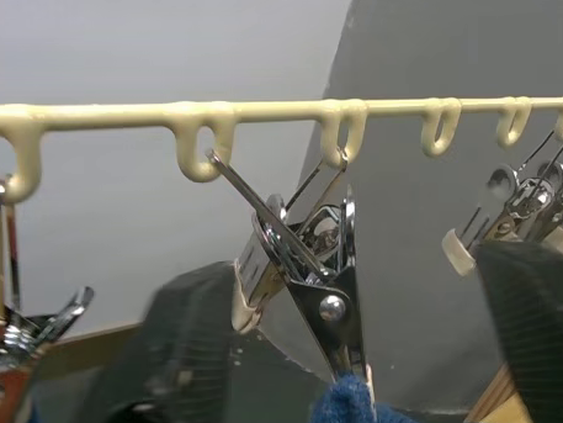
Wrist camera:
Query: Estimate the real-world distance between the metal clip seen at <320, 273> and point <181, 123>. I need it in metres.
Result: approx. 0.051 metres
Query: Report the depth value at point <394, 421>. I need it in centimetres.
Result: approx. 10.9 centimetres
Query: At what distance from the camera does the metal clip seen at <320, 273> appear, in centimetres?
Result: approx. 12.3 centimetres
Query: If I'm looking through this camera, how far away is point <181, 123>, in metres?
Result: approx. 0.124 metres
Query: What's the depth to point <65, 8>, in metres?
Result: approx. 0.660 metres
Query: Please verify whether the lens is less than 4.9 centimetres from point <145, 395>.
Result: no
